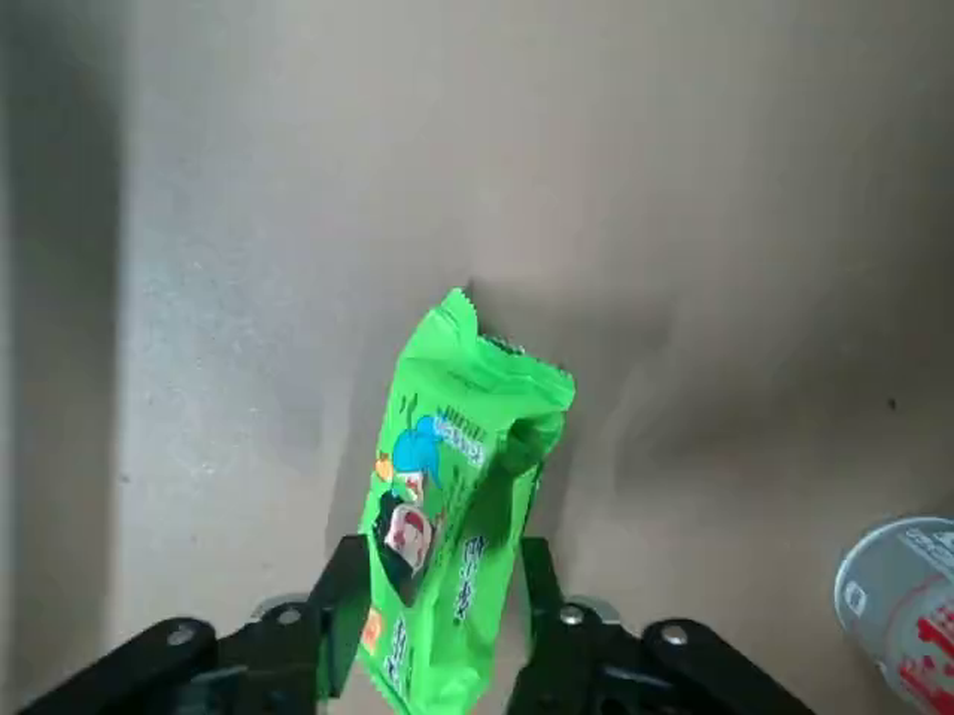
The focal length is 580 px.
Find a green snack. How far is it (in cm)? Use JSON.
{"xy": [471, 425], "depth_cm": 14.1}
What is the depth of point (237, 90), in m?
0.175
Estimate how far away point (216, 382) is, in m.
0.195
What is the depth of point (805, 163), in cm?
16.5
